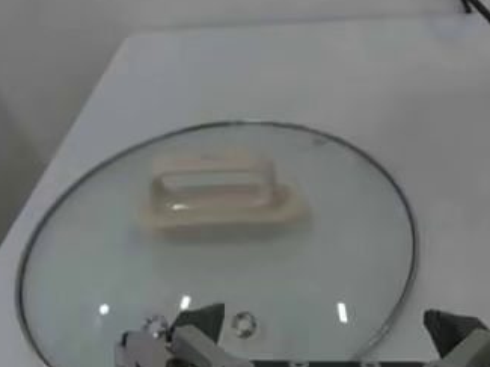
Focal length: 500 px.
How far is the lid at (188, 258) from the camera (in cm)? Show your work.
Actual size ≈ 27.0 cm
Edges: (17, 292), (411, 215)
Apparent size = √((411 − 17)² + (292 − 215)²) = 401 px
Distance = focal length × actual size ÷ apparent size = 500 × 27.0 ÷ 401 = 33.7 cm
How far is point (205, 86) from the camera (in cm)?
51.6
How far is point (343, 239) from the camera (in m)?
0.339
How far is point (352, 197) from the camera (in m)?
0.369
